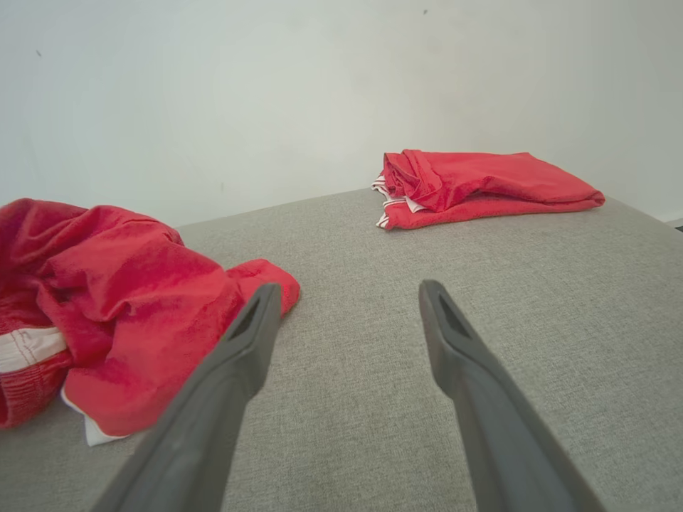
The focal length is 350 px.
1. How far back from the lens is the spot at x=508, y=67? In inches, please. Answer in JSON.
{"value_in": 22.9}
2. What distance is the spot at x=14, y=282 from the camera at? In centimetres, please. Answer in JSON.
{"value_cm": 20.2}
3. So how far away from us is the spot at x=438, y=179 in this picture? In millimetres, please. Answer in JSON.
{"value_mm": 355}
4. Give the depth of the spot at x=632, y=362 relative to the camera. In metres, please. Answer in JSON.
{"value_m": 0.179}
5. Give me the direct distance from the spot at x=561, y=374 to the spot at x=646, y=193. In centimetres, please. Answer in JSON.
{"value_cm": 76.5}
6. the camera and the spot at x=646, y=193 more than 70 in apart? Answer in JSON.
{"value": false}
